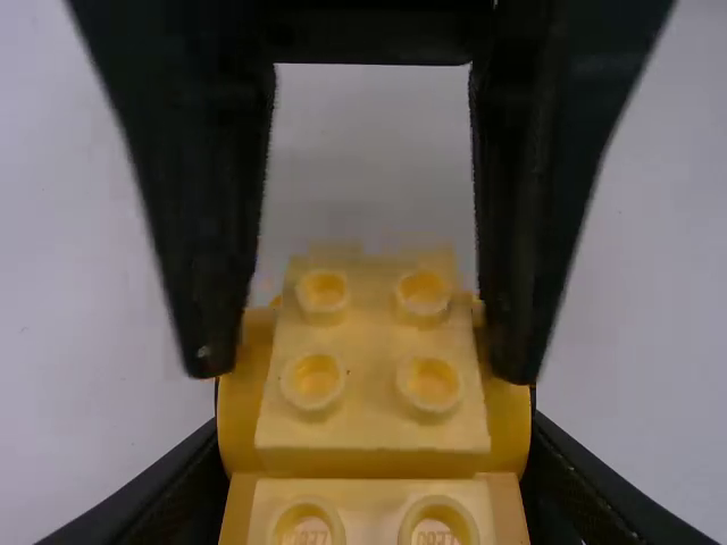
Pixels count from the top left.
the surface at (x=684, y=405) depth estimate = 11 cm
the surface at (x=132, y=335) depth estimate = 12 cm
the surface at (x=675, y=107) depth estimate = 19 cm
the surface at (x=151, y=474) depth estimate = 7 cm
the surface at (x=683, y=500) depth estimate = 9 cm
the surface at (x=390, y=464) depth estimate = 6 cm
